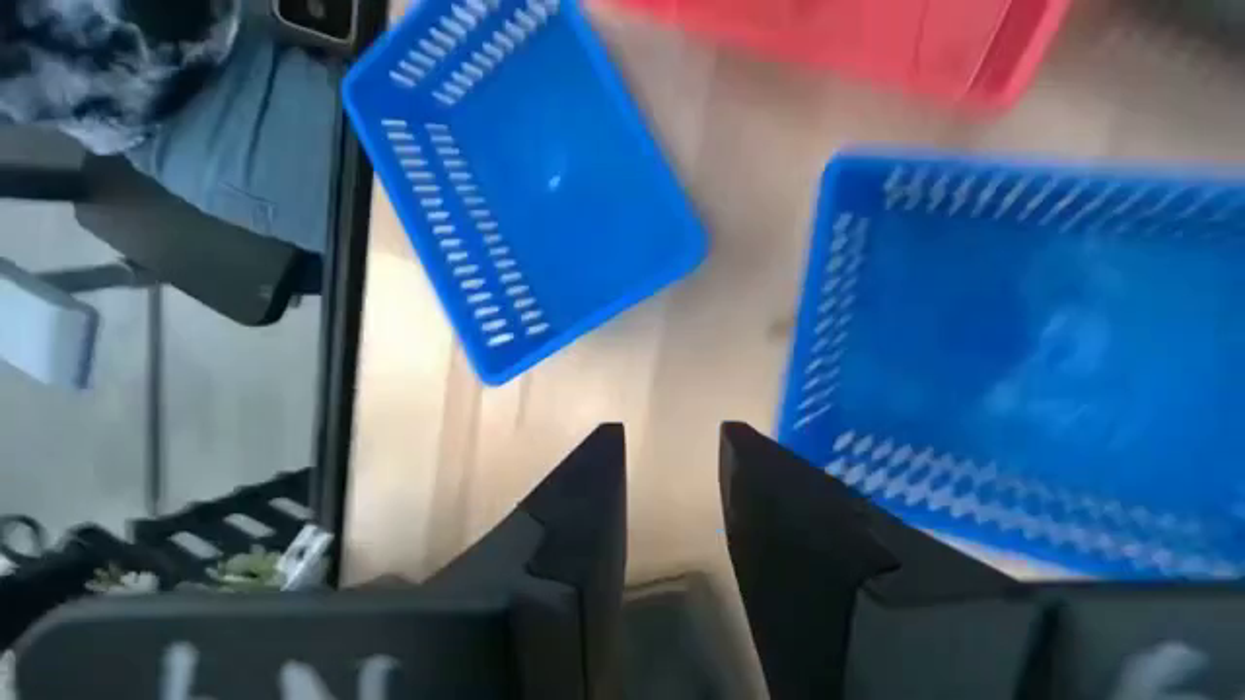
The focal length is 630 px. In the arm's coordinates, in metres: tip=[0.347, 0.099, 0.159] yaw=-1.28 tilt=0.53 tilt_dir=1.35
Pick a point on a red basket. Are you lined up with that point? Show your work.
Red basket: pixel (948, 49)
Where the gripper would land: (812, 374)
Gap right in the image ≈ 0.036 m
Gap up in the image ≈ 0.116 m
Image right, in the arm's axes = (cos(yaw), sin(yaw)) = (cos(-1.28), sin(-1.28)) = (0.287, -0.958)
Image up, in the arm's axes = (-sin(yaw), cos(yaw)) = (0.958, 0.287)
Move = gap right · image right + gap up · image up = 0.036 · (0.287, -0.958) + 0.116 · (0.958, 0.287) = (0.121, -0.001) m
Goal = tip + move = (0.347, 0.099) + (0.121, -0.001) = (0.468, 0.098) m
Length of the move = √(0.121² + (-0.001)²) = 0.121 m
Lined up (within 0.02 m)? 0.121 ≥ 0.02, so no
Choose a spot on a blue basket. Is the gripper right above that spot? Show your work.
Blue basket: pixel (526, 174)
Where the gripper would land: (812, 374)
Gap right in the image ≈ -0.147 m
Gap up in the image ≈ 0.084 m
Image right, in the arm's axes = (cos(yaw), sin(yaw)) = (cos(-1.28), sin(-1.28)) = (0.287, -0.958)
Image up, in the arm's axes = (-sin(yaw), cos(yaw)) = (0.958, 0.287)
Move = gap right · image right + gap up · image up = -0.147 · (0.287, -0.958) + 0.084 · (0.958, 0.287) = (0.038, 0.165) m
Goal = tip + move = (0.347, 0.099) + (0.038, 0.165) = (0.385, 0.264) m
Length of the move = √(0.038² + 0.165²) = 0.169 m
Lined up (within 0.02 m)? 0.169 ≥ 0.02, so no
